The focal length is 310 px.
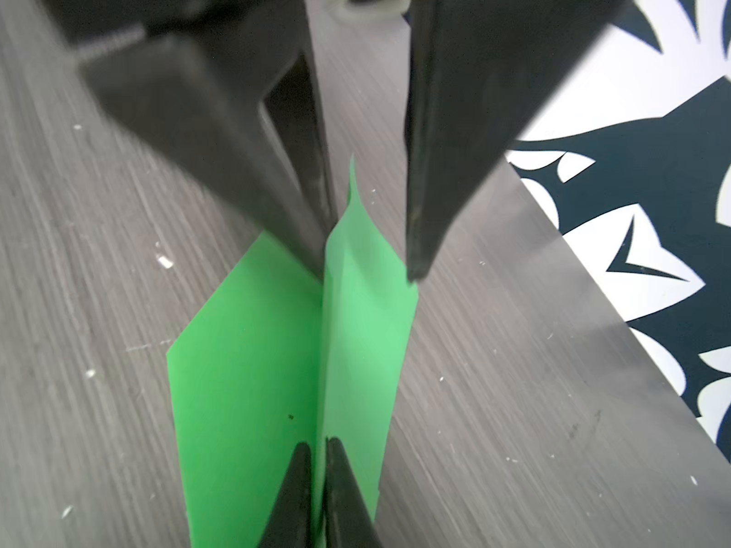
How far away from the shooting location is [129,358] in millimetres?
98

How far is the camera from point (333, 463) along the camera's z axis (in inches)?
3.07

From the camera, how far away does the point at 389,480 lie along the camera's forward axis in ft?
0.449

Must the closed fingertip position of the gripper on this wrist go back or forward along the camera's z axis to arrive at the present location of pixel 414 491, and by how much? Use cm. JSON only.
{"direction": "forward", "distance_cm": 4.9}

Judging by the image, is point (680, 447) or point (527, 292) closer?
point (527, 292)

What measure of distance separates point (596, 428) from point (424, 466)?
183 millimetres

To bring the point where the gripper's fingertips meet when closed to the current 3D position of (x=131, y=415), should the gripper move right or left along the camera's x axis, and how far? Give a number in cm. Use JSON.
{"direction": "left", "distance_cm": 6.3}

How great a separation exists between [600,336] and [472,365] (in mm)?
226

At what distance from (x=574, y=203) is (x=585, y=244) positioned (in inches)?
2.02

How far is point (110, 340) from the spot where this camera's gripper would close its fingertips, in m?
0.081

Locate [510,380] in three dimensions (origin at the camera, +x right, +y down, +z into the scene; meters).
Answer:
(0.095, 0.067, 0.222)

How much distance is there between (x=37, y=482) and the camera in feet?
0.239

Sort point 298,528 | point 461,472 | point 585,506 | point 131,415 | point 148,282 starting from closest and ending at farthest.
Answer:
1. point 298,528
2. point 131,415
3. point 148,282
4. point 461,472
5. point 585,506

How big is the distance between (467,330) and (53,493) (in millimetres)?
215

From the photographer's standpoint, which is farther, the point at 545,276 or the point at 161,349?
the point at 545,276

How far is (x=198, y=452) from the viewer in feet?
0.317

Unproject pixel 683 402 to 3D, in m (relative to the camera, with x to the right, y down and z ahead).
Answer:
(0.355, 0.136, 0.404)

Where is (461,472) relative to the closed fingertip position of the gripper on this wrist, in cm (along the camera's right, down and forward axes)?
(6.2, 4.2, 7.0)

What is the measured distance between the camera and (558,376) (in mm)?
263

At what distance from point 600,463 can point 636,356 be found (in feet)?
0.660

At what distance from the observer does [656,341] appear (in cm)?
42.0

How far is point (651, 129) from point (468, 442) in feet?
1.347

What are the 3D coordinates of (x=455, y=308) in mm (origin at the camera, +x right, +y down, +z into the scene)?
(60, 23, 224)

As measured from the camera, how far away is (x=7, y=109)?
0.358 ft

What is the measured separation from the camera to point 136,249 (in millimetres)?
115

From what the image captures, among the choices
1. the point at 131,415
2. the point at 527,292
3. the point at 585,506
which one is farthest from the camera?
the point at 527,292

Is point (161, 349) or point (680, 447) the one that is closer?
point (161, 349)
